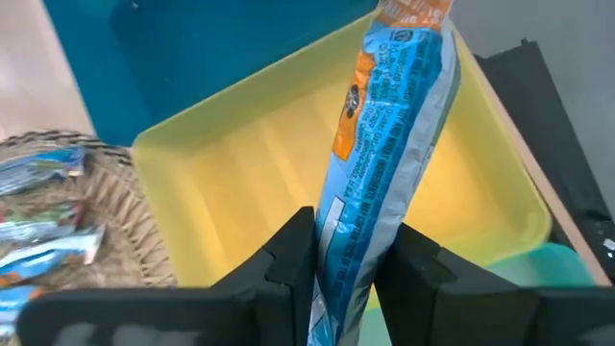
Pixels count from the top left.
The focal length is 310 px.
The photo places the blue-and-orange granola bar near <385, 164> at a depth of 72mm.
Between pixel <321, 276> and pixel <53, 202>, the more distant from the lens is pixel <53, 202>.
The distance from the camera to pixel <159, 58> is 318mm.
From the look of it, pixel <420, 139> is 73mm from the camera.
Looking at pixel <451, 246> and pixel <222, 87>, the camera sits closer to pixel <451, 246>.
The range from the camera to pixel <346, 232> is 77mm.
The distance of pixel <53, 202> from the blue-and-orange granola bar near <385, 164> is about 380mm.
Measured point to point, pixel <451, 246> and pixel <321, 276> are 202mm apart.
